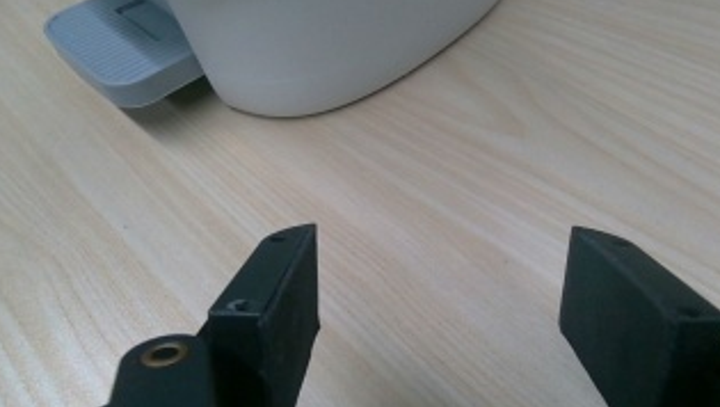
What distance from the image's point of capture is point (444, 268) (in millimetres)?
154

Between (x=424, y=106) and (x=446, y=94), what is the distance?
1.1 centimetres

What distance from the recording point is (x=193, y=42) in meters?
0.184

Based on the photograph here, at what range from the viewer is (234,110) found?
208 mm

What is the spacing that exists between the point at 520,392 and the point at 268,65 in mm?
134

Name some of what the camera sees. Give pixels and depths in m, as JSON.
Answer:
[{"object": "pedal", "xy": [120, 46], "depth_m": 0.192}]

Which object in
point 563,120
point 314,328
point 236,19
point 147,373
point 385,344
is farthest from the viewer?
point 563,120

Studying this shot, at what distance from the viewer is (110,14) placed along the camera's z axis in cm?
20.5

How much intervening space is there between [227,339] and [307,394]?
0.248 feet

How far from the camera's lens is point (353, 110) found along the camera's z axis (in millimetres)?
201

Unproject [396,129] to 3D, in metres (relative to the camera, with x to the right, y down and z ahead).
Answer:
(0.014, -0.028, 0.193)

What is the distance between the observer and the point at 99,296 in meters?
0.162

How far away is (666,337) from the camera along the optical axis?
64 millimetres

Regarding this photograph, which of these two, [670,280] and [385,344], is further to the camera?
[385,344]

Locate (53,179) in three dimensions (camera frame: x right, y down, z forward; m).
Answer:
(-0.115, -0.009, 0.195)

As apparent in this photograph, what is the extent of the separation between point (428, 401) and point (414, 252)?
0.047m

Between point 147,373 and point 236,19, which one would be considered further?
point 236,19

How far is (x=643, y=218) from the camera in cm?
15.6
